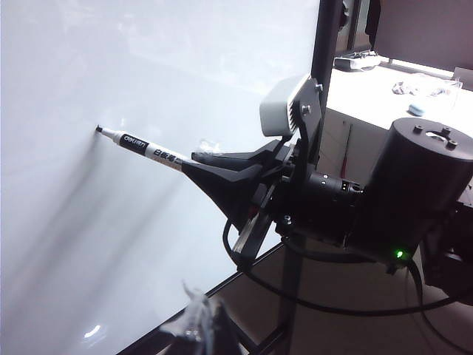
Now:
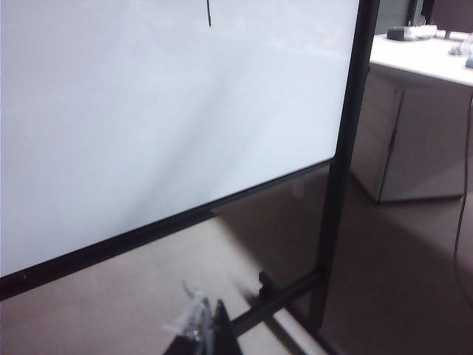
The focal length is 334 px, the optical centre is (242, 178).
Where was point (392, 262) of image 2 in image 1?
[349, 289]
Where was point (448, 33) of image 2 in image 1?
[392, 60]
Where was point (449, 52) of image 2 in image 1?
[393, 90]
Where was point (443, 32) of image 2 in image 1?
[387, 58]
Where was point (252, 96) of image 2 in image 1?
[203, 218]
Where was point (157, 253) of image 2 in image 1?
hidden
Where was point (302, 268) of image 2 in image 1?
[265, 303]
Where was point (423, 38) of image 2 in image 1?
[368, 68]
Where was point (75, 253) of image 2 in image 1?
out of view
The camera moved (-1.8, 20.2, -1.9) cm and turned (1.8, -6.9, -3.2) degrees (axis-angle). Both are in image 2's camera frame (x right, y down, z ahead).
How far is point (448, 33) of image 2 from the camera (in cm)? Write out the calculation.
In image 1: (392, 60)
Lens distortion: small
Without the rotation = (392, 60) rotated by (-1.8, 6.9, 3.2) degrees = (448, 74)
Parallax in y = 74 - 33 = 41 px
Pixels from centre = 74 - 178 = -104 px
Depth = (focal length · move down - pixels from centre · move ahead) / parallax = (334 · 20.2 - (-104) · (-1.9)) / 41 = (6746.8 - 197.6) / 41 = 6549.2 / 41 = 159.7 cm
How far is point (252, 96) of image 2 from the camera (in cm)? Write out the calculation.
In image 1: (203, 218)
Lens distortion: small
Without the rotation = (203, 218) rotated by (-1.8, 6.9, 3.2) degrees = (241, 227)
Parallax in y = 227 - 96 = 131 px
Pixels from centre = 227 - 178 = 49 px
Depth = (focal length · move down - pixels from centre · move ahead) / parallax = (334 · 20.2 - 49 · (-1.9)) / 131 = (6746.8 - (-93.1)) / 131 = 6839.9 / 131 = 52.2 cm
